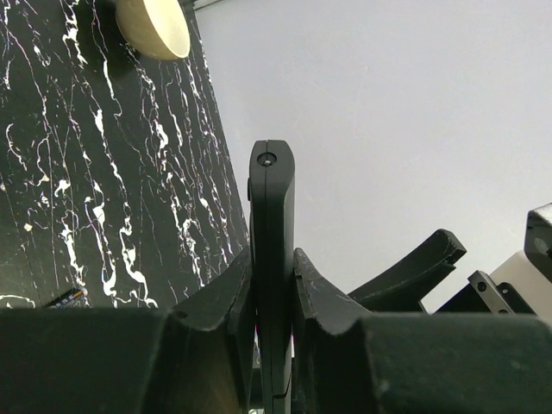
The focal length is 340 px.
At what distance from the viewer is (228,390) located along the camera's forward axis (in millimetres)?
69

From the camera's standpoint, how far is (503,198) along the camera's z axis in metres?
0.71

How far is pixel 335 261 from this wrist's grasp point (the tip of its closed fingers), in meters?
0.68

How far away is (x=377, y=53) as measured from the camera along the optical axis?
0.72 meters

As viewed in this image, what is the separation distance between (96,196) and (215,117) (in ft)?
1.34

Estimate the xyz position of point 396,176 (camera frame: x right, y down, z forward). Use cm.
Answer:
(26.6, -7.6, 75.0)

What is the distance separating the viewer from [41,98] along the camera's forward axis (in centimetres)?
31.1

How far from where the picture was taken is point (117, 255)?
1.200 feet

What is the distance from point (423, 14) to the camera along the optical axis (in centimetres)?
69.2

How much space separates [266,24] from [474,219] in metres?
0.64

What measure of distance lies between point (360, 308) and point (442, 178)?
0.74 m

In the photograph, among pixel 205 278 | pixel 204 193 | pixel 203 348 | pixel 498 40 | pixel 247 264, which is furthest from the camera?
pixel 498 40

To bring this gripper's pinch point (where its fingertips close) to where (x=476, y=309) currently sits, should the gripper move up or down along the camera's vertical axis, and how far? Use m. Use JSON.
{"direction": "down", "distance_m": 0.044}

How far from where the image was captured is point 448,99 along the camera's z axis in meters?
0.70

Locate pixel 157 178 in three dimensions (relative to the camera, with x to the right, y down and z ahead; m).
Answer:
(-0.167, -0.045, 0.467)

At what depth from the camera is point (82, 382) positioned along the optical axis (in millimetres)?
30

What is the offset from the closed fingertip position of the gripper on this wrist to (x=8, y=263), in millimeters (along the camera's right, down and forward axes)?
(-204, 21, 105)

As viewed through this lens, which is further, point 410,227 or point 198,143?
point 410,227

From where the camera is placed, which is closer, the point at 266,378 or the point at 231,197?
the point at 266,378

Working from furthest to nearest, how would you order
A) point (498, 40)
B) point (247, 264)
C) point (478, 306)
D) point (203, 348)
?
point (498, 40)
point (478, 306)
point (247, 264)
point (203, 348)

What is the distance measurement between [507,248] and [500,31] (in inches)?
17.69

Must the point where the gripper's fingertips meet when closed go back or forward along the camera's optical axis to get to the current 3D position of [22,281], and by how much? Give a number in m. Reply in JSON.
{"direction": "forward", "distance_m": 0.113}

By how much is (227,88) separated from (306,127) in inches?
8.37

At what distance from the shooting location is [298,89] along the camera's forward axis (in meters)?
0.77

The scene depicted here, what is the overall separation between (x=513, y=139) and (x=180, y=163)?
26.20 inches

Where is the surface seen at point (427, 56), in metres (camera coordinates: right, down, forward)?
(0.316, -0.324, 0.702)

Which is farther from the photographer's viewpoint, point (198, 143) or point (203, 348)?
point (198, 143)
